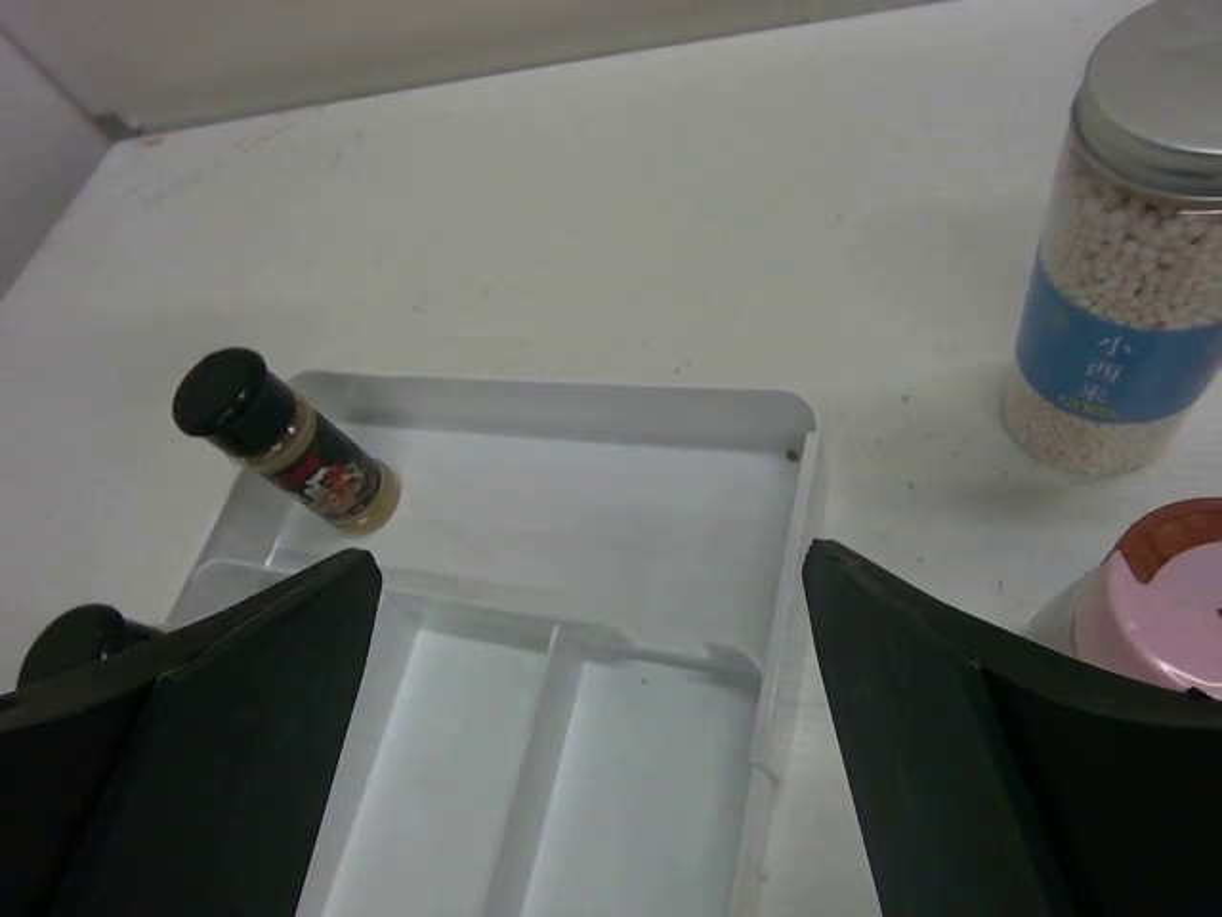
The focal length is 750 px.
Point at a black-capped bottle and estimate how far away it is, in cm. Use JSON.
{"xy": [231, 402], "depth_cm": 28.0}
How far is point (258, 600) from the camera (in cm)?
11.1
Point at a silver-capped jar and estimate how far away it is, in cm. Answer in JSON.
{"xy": [1117, 352], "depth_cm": 21.5}
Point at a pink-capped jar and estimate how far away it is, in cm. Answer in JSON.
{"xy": [1138, 619], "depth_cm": 15.6}
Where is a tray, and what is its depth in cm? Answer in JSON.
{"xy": [569, 734], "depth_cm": 28.7}
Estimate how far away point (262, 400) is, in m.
0.289
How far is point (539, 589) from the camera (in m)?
0.323
